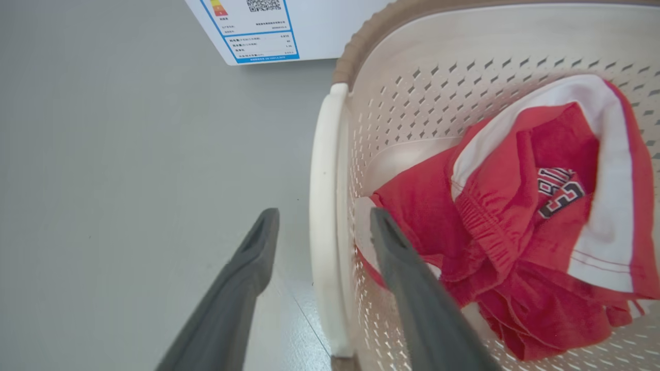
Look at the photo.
Prompt: Need the farther of the surface at (x=467, y=146) and the surface at (x=85, y=43) from the camera.
A: the surface at (x=85, y=43)
B: the surface at (x=467, y=146)
Response: A

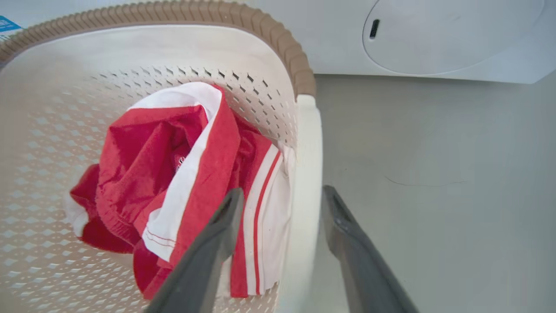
Prompt: Need the farther of the surface at (x=497, y=127) and the surface at (x=176, y=72) from the camera.
A: the surface at (x=176, y=72)
B: the surface at (x=497, y=127)
Response: B

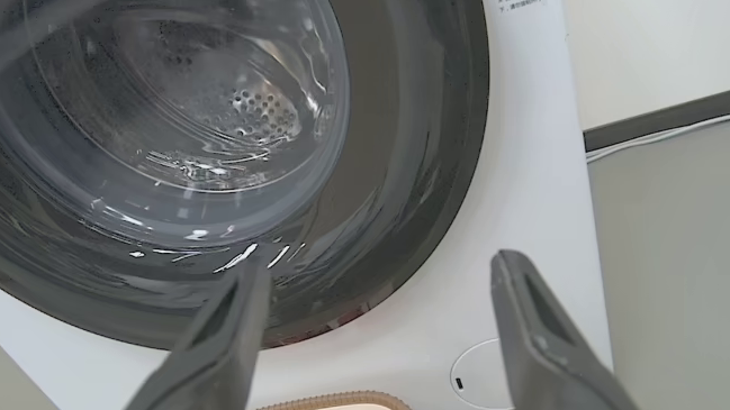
Prompt: Need the farther of the surface at (x=556, y=274) and the surface at (x=389, y=25) from the camera.
A: the surface at (x=556, y=274)
B: the surface at (x=389, y=25)
Response: A

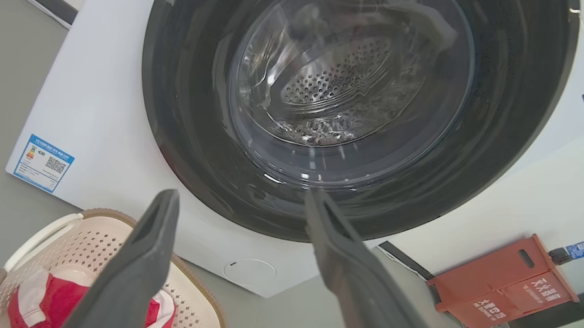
Prompt: Need the farther of the surface at (x=414, y=277) and the surface at (x=492, y=203) from the camera.
A: the surface at (x=414, y=277)
B: the surface at (x=492, y=203)
Response: A

